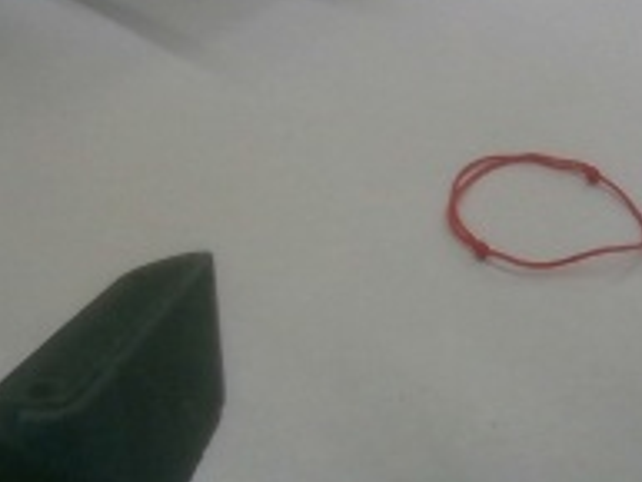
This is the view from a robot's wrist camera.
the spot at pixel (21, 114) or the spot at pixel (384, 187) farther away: The spot at pixel (21, 114)
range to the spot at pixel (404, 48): 302 mm
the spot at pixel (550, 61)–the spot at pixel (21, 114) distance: 210 mm
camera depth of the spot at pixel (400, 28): 314 mm
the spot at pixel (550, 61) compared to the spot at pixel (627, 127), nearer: The spot at pixel (627, 127)
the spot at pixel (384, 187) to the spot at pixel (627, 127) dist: 89 mm
